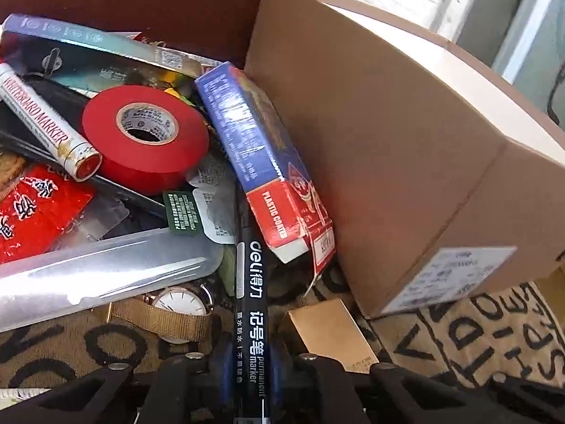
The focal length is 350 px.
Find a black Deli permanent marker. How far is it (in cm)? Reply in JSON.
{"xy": [250, 296], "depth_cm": 14.1}
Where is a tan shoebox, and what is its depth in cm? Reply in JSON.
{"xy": [421, 142], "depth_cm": 12.9}
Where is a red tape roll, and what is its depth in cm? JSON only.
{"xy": [145, 137], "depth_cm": 17.0}
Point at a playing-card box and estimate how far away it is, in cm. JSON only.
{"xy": [262, 151], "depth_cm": 14.1}
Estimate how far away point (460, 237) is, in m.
0.133
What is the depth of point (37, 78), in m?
0.167
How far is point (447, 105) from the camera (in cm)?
11.1
